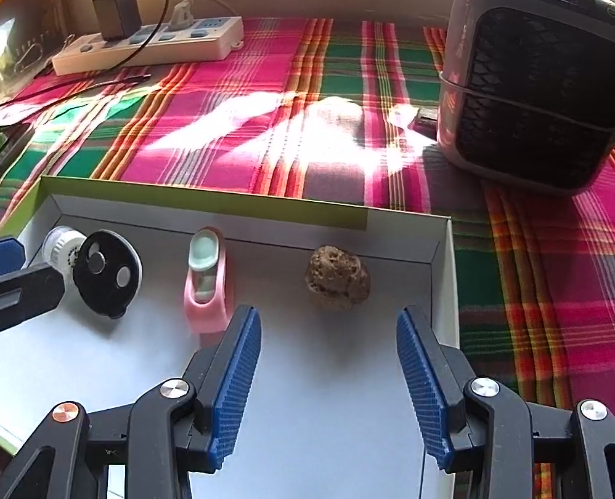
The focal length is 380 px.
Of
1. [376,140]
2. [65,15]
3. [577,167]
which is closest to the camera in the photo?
[577,167]

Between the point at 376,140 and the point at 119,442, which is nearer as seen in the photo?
the point at 119,442

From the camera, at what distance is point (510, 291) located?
0.177 metres

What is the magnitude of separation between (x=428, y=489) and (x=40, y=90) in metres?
0.546

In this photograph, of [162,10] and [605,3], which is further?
[162,10]

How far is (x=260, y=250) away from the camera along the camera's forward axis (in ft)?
0.646

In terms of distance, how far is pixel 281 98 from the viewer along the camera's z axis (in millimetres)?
295

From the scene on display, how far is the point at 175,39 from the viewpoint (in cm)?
34.2

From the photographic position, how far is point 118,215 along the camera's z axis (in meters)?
0.206

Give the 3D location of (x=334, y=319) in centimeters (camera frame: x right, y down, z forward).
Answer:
(1.2, 3.2, 17.3)

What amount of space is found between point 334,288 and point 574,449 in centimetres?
11.1

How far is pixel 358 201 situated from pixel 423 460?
14.5 cm

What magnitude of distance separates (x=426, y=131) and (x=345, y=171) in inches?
3.01

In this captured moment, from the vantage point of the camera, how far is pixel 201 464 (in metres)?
0.069

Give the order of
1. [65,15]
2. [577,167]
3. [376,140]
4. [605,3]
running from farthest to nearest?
1. [65,15]
2. [376,140]
3. [577,167]
4. [605,3]

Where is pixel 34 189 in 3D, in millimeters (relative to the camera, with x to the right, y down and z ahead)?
(-172, -34, 192)

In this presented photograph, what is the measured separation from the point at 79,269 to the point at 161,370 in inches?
2.77

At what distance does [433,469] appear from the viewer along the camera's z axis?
12.4cm

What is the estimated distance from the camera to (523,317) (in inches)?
6.58

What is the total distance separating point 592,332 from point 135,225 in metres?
0.265

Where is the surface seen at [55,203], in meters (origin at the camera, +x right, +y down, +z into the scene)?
(-0.170, -0.027, 0.212)

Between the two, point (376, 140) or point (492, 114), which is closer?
point (492, 114)

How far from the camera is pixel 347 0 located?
41.8 cm
